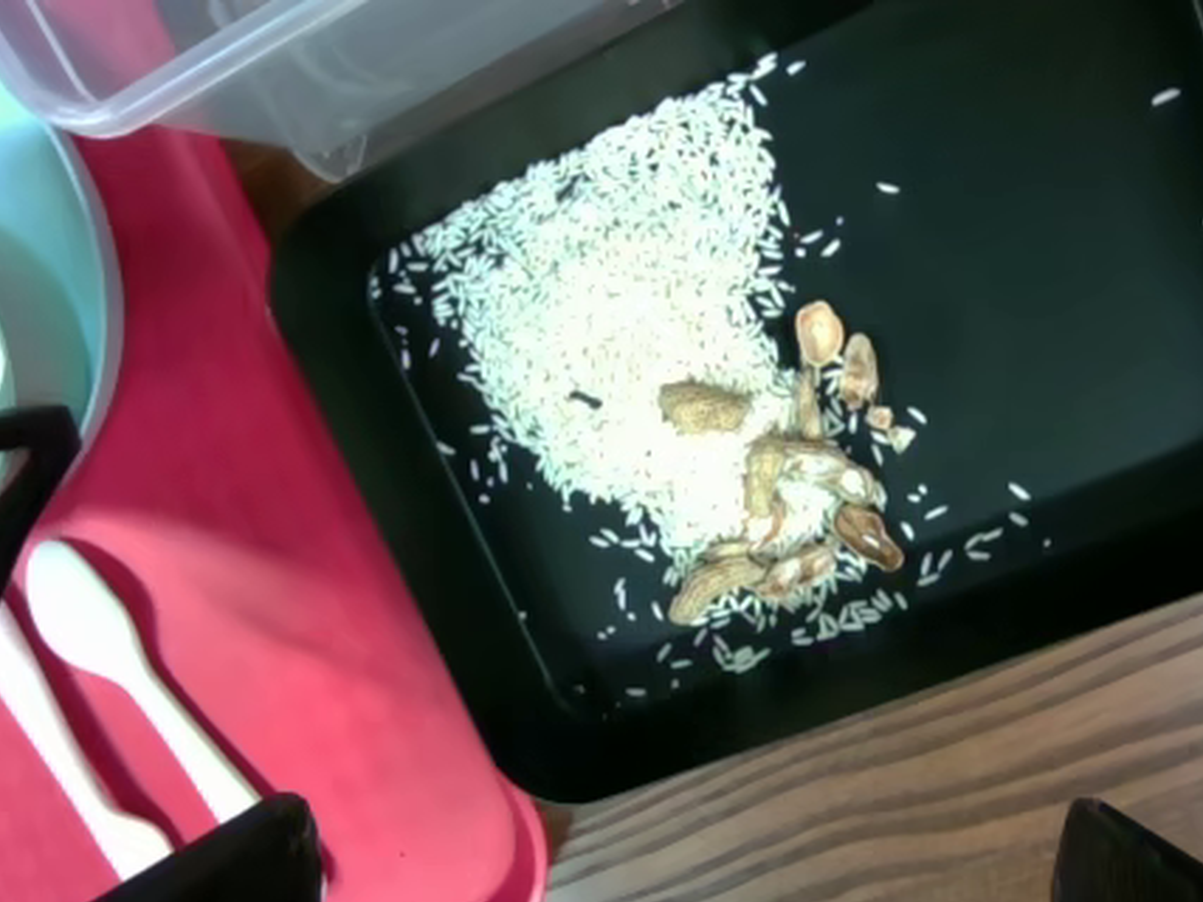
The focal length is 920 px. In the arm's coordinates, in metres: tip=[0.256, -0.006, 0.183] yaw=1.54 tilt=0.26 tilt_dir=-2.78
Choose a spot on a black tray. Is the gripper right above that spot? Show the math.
Black tray: pixel (1133, 280)
Spot straight below the gripper: (748, 507)
Error right in the image ≈ 0.106 m
Error up in the image ≈ 0.066 m
Image right, in the arm's axes = (cos(yaw), sin(yaw)) = (cos(1.54), sin(1.54)) = (0.031, 1.000)
Image up, in the arm's axes = (-sin(yaw), cos(yaw)) = (-1.000, 0.031)
Move = error right × image right + error up × image up = 0.106 × (0.031, 1.000) + 0.066 × (-1.000, 0.031) = (-0.063, 0.108) m
Goal = tip + move = (0.256, -0.006) + (-0.063, 0.108) = (0.193, 0.102) m
Distance to move = √((-0.063)² + 0.108²) = 0.125 m
Lined up (within 0.02 m)? 0.125 ≥ 0.02, so no
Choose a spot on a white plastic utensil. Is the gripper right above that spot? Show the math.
White plastic utensil: pixel (119, 827)
Spot straight below the gripper: (748, 507)
Error right in the image ≈ -0.225 m
Error up in the image ≈ -0.126 m
Image right, in the arm's axes = (cos(yaw), sin(yaw)) = (cos(1.54), sin(1.54)) = (0.031, 1.000)
Image up, in the arm's axes = (-sin(yaw), cos(yaw)) = (-1.000, 0.031)
Move = error right × image right + error up × image up = -0.225 × (0.031, 1.000) + (-0.126) × (-1.000, 0.031) = (0.119, -0.229) m
Goal = tip + move = (0.256, -0.006) + (0.119, -0.229) = (0.375, -0.235) m
Distance to move = √(0.119² + (-0.229)²) = 0.258 m
Lined up (within 0.02 m)? 0.258 ≥ 0.02, so no
